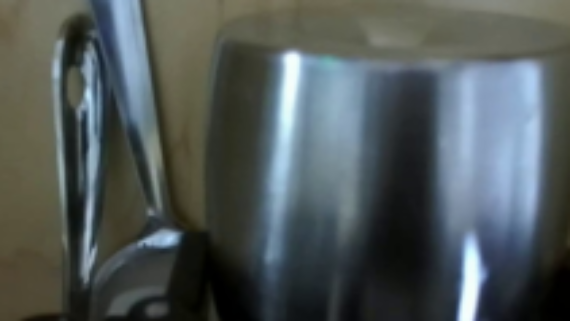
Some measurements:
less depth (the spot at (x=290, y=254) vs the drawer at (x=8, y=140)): The spot at (x=290, y=254).
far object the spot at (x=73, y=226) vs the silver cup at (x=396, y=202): The spot at (x=73, y=226).
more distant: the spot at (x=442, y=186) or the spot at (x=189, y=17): The spot at (x=189, y=17).
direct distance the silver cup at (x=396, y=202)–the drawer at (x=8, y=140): 139 millimetres.
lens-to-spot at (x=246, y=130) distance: 121 millimetres.
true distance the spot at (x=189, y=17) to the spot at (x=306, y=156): 84 millimetres.
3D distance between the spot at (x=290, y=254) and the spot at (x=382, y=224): 20 millimetres.
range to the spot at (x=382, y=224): 113 millimetres.
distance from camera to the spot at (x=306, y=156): 114 millimetres.
